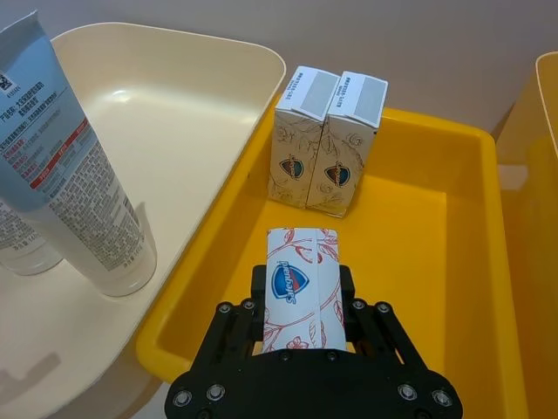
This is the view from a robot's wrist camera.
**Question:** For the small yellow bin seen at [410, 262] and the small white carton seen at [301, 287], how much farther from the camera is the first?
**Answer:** Around 12.8 cm, I think.

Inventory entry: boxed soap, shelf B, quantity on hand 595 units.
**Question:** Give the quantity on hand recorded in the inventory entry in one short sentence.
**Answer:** The quantity on hand is 595 units.

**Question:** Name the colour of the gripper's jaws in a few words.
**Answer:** Black

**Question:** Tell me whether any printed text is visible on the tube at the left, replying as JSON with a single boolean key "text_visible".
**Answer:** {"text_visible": true}

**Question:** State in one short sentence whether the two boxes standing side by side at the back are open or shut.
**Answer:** The two boxes at the back are shut.

